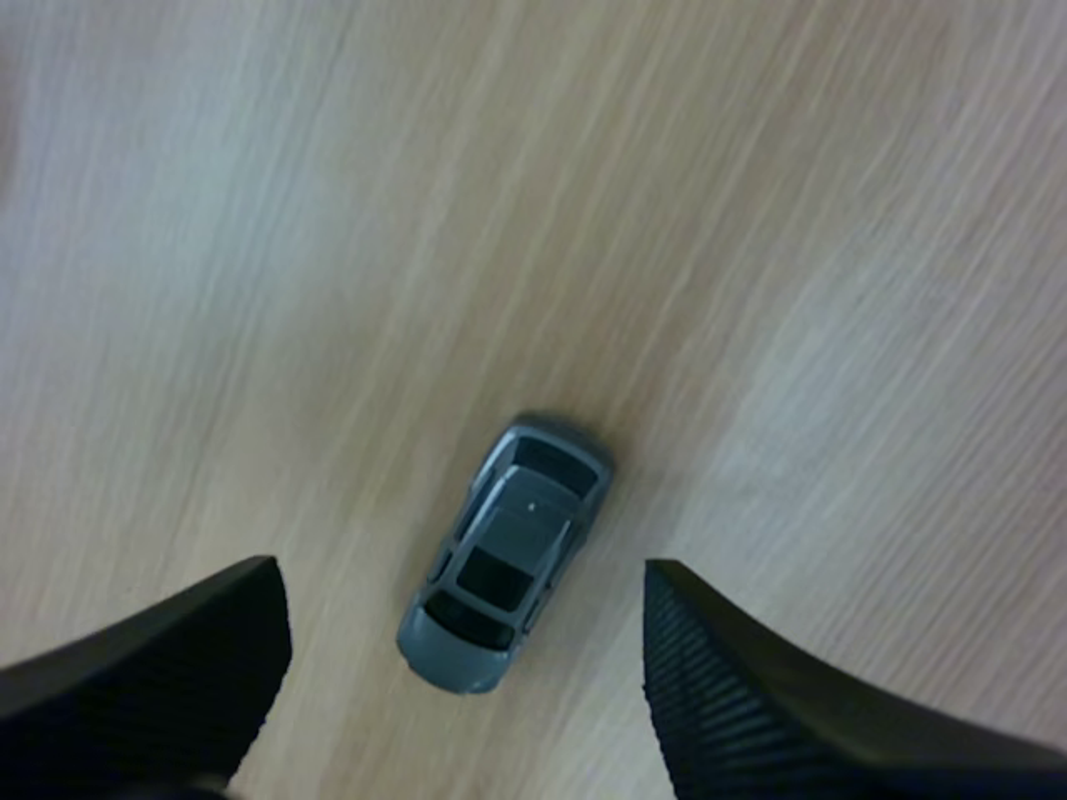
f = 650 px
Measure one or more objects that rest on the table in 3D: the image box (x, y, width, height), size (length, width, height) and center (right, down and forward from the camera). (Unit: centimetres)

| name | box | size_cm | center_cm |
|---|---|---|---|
| gray toy car | [397, 413, 217, 280] | [6.6, 2.5, 2.1] | [-0.7, 3.4, 14.1] |

